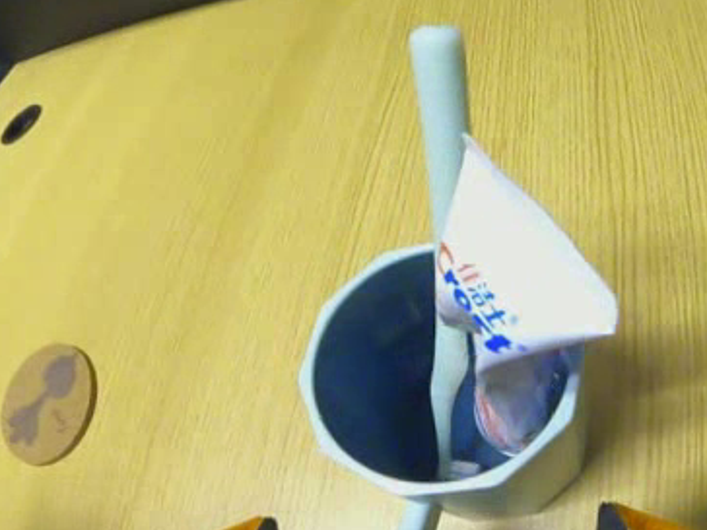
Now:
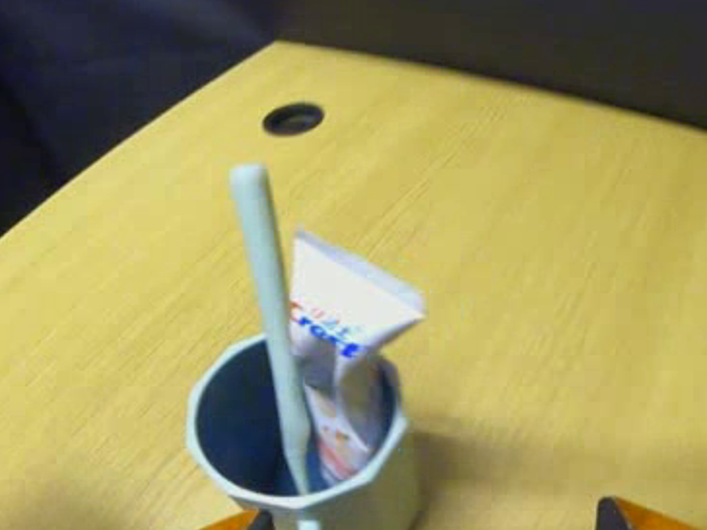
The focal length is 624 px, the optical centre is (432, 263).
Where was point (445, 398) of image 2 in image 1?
hidden
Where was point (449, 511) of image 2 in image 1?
hidden
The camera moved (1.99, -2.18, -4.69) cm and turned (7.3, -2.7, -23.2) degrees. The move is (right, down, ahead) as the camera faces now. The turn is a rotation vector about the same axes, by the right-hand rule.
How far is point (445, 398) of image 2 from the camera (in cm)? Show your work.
In image 1: hidden, so can't triangulate
Depth ~ 32.4 cm
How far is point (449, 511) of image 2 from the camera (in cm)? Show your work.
In image 1: hidden, so can't triangulate
Depth ~ 27.8 cm
